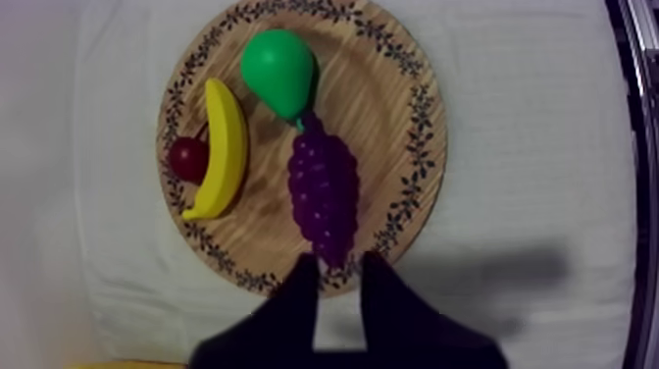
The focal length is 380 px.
closer: the grapes @ column 324, row 186 or the spot at column 261, row 184: grapes @ column 324, row 186
real distance the spot at column 197, row 34 to the grapes @ column 324, row 186 (cm): 25.3
the spot at column 268, row 103 distance from lens (cm): 33.8
measured depth of the spot at column 101, row 347 (cm): 51.7
viewer distance to the spot at column 262, row 28 (cm): 37.6
